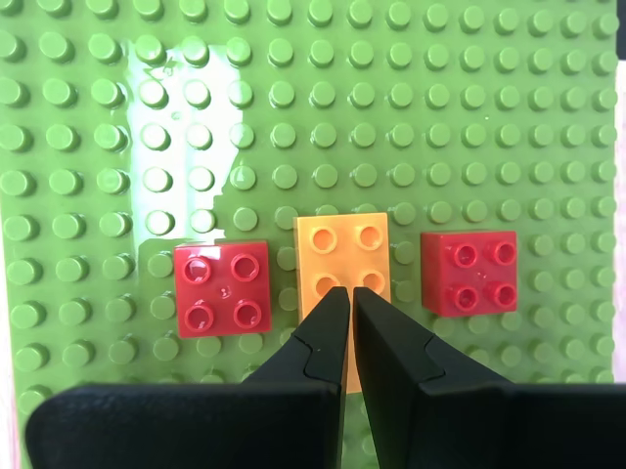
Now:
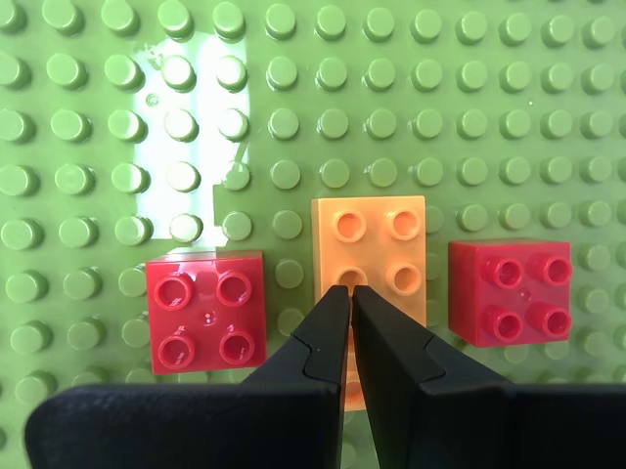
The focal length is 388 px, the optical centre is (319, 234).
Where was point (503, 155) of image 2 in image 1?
[464, 161]
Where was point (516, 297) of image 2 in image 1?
[474, 276]
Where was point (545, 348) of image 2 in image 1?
[502, 320]
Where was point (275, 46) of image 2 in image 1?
[276, 72]
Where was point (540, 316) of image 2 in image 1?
[492, 290]
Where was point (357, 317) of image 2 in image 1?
on the gripper
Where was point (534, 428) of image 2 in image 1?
on the gripper
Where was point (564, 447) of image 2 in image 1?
on the gripper
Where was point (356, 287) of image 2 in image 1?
on the gripper
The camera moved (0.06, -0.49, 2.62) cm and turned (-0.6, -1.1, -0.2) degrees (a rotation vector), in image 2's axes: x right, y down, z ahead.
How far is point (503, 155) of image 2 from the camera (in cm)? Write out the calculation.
Match in image 1: (464, 161)
Lens distortion: small
Corrected for the turn = (464, 161) rotated by (0.6, 1.1, 0.2) degrees = (473, 157)
Disparity in x = 473 - 503 = -30 px
Pixels from centre = 473 - 319 = 154 px
Depth = (focal length * move right - pixels from centre * move ahead) / disparity = (388 * 0.06 - 154 * 2.62) / (-30) = (23.28 - 403.48) / (-30) = -380.2 / (-30) = 12.7 cm
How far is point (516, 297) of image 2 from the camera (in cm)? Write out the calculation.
Match in image 1: (474, 276)
Lens distortion: small
Corrected for the turn = (474, 276) rotated by (0.6, 1.1, 0.2) degrees = (482, 273)
Disparity in x = 482 - 516 = -34 px
Pixels from centre = 482 - 319 = 163 px
Depth = (focal length * move right - pixels from centre * move ahead) / disparity = (388 * 0.06 - 163 * 2.62) / (-34) = (23.28 - 427.06) / (-34) = -403.78 / (-34) = 11.9 cm
